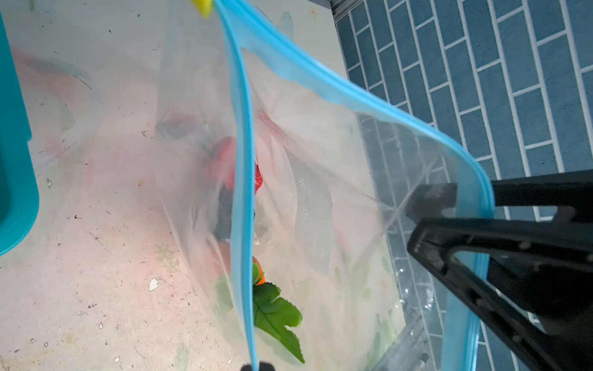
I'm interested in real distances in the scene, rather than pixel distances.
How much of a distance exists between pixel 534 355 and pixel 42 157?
1.167 ft

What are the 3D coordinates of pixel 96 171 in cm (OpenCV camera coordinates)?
(-20.6, -1.4, 27.0)

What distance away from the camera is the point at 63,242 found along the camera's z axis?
0.774 feet

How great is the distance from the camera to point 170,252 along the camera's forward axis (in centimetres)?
31.1

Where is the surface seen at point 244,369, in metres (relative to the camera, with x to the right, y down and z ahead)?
(-0.016, 0.053, 0.084)

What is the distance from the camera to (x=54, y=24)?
27.0 centimetres

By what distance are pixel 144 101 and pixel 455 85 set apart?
1.977 ft

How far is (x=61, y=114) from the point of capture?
0.844ft

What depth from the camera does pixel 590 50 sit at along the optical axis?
53.7cm

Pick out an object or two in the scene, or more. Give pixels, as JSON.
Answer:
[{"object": "zipper", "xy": [241, 154]}]

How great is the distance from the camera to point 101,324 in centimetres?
24.4

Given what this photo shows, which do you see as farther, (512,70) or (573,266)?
(512,70)

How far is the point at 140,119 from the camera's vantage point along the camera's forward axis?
12.44 inches

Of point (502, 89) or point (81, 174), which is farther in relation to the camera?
point (502, 89)

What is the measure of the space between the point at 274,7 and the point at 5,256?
0.536 meters

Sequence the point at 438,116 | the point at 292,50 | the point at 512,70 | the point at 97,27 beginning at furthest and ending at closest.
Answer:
1. the point at 438,116
2. the point at 512,70
3. the point at 97,27
4. the point at 292,50

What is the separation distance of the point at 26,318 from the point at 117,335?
0.257 feet

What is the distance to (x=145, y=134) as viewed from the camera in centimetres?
31.7
